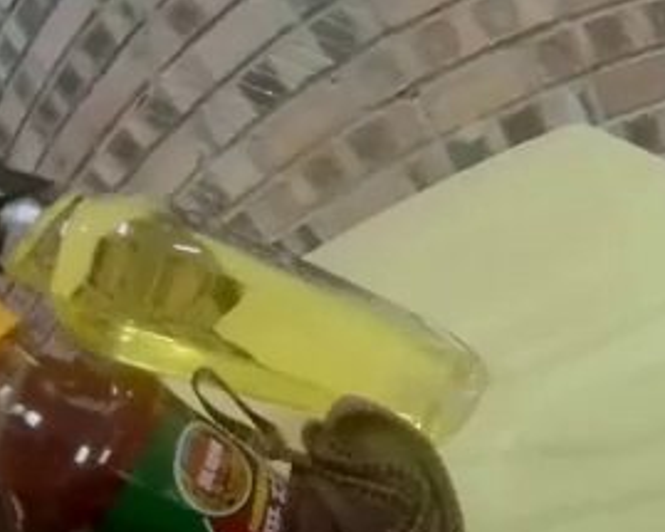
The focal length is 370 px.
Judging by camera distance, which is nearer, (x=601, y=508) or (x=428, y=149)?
(x=601, y=508)

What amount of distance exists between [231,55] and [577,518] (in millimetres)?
505

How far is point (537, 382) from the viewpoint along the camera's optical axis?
0.445 feet

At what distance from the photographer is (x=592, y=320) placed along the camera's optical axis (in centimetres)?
14.4

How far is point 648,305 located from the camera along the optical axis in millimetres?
129

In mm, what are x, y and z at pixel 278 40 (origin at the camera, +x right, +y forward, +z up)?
(-64, 411, 247)

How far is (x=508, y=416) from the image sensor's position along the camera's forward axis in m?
0.131

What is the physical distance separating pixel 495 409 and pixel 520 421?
0.046 ft

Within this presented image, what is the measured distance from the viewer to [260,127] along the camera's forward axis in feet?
1.512

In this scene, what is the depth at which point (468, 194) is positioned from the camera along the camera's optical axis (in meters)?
0.361

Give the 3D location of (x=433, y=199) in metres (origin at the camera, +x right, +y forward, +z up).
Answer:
(0.108, 0.410, 0.076)

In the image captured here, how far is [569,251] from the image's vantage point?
19.5cm

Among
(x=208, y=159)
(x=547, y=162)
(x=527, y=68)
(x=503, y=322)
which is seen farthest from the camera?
(x=208, y=159)

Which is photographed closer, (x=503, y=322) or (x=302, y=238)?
(x=503, y=322)

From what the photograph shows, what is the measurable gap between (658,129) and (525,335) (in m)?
0.400

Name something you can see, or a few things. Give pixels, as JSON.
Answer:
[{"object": "red bottle", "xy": [100, 463]}]

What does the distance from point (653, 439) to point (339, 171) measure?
1.411ft

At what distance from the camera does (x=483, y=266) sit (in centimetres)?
23.8
